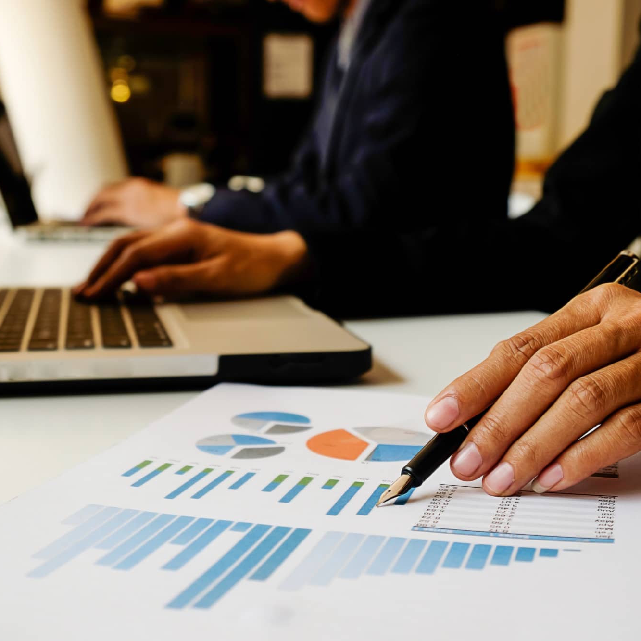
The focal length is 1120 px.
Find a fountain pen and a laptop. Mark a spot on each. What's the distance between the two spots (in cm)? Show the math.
Fountain pen: pixel (461, 431), depth ≈ 41.6 cm
Laptop: pixel (9, 167), depth ≈ 123.6 cm
Difference across the image ≈ 44.4 cm
Depth difference = 123.6 − 41.6 = 82.0 cm
Straight-line distance = √(difference across the image² + depth difference²) = √(44.4² + 82.0²) = 93.2 cm
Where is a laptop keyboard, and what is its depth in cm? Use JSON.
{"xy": [70, 323], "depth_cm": 57.9}
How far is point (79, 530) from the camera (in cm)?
37.9
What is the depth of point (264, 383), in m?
0.525
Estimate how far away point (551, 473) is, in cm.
40.8
